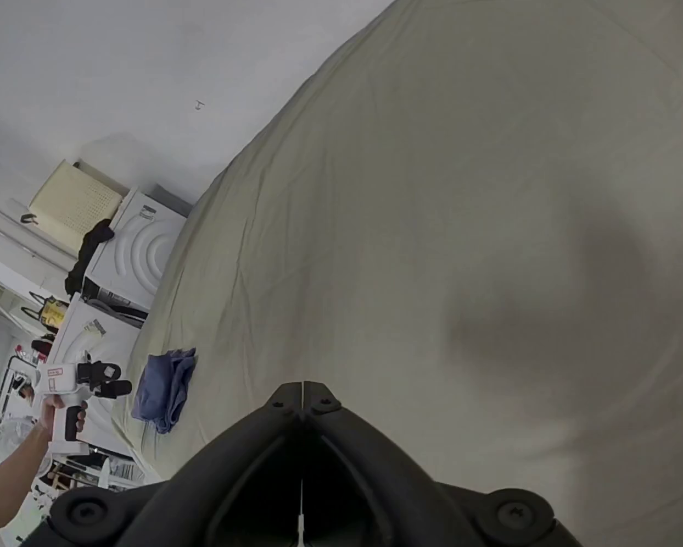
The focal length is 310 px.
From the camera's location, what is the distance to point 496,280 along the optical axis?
19.7 cm

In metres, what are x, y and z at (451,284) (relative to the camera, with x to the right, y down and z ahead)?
(0.081, 0.009, 0.222)

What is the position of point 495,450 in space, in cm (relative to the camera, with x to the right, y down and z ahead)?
(9.0, 10.1, 14.9)

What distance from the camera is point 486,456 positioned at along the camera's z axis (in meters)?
0.15

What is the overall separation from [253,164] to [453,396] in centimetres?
85.4

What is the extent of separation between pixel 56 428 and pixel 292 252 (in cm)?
60.4

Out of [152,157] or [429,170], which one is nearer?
[429,170]

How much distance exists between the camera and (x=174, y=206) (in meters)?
1.66

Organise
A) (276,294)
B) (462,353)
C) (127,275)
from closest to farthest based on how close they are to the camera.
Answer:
(462,353) < (276,294) < (127,275)

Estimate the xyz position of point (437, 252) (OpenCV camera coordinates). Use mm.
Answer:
(77, -16, 243)

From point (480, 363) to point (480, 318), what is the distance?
3.0 cm

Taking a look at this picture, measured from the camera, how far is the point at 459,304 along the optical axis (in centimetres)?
21.1

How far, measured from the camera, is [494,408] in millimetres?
162

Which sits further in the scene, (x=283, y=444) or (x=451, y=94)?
(x=451, y=94)

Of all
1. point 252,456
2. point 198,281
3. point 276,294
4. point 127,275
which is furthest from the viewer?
point 127,275

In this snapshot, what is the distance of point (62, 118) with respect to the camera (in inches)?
41.96

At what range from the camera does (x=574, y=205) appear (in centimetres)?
16.8

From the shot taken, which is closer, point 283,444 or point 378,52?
point 283,444

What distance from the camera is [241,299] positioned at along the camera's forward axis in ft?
1.56

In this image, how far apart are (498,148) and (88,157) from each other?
200.7 centimetres

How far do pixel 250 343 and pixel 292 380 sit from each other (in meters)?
0.12

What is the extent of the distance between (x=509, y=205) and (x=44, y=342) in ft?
5.82

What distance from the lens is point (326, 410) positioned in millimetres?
92
